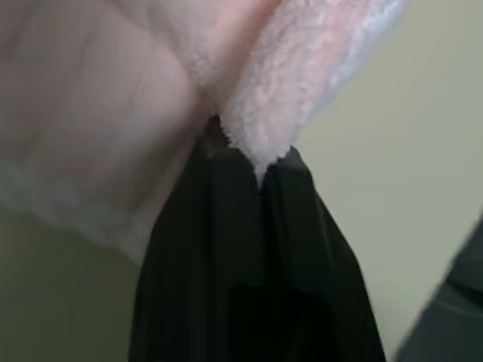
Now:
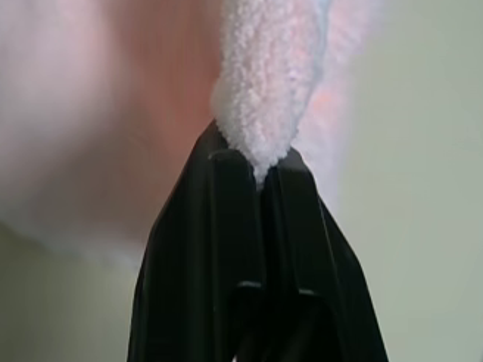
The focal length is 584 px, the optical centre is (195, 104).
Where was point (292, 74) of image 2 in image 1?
moved
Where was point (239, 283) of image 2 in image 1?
on the gripper
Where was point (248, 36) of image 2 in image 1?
moved
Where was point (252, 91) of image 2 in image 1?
moved
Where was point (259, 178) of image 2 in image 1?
on the gripper
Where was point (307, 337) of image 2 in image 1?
on the gripper
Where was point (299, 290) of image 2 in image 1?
on the gripper
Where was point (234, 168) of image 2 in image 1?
on the gripper
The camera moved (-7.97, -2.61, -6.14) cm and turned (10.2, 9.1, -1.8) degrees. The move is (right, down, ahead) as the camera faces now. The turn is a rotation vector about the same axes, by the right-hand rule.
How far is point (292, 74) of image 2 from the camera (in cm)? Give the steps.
In image 1: it moved, so can't triangulate
Depth by eye ≈ 12.0 cm
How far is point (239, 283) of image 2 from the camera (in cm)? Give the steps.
In image 1: it moves with the camera, so can't triangulate
Depth by eye ≈ 8.0 cm
